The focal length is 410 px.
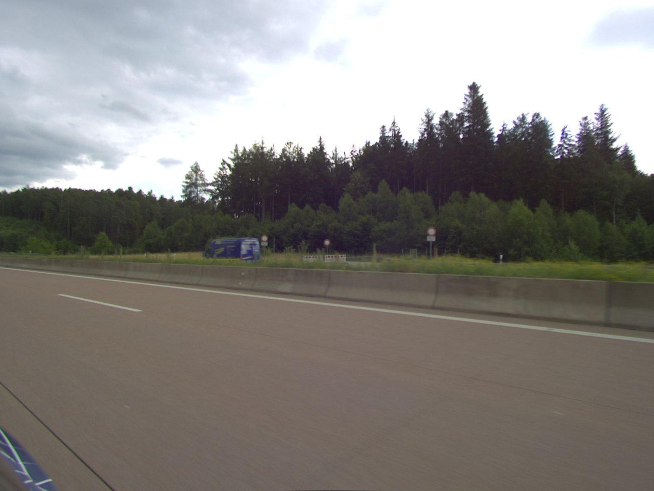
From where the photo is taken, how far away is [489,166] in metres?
73.0

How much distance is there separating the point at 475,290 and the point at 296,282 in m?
5.86

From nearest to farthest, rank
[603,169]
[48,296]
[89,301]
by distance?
1. [89,301]
2. [48,296]
3. [603,169]

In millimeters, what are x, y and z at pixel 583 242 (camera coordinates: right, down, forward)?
(35256, -369, 55490)

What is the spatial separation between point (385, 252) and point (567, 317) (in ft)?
183

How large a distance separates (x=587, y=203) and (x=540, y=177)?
16.2m

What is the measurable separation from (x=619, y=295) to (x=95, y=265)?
25.6 m

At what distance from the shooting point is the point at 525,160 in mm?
71433

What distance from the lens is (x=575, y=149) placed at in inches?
2908

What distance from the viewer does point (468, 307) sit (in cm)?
909

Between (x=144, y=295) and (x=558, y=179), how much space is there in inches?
3069

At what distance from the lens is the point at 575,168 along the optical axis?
73609 mm

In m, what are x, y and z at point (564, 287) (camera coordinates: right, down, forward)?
(4.71, 0.81, 8.00)

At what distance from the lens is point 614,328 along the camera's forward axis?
7186 millimetres

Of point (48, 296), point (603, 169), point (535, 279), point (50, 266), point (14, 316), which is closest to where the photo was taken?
point (535, 279)

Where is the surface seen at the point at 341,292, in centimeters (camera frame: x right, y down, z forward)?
(43, 132, 1175)

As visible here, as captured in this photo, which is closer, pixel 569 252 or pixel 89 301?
pixel 89 301

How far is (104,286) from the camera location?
57.6 feet

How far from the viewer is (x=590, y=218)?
2222 inches

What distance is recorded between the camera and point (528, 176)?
2798 inches

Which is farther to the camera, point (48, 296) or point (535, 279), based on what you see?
point (48, 296)

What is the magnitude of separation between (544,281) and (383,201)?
68375mm

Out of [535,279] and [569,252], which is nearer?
[535,279]
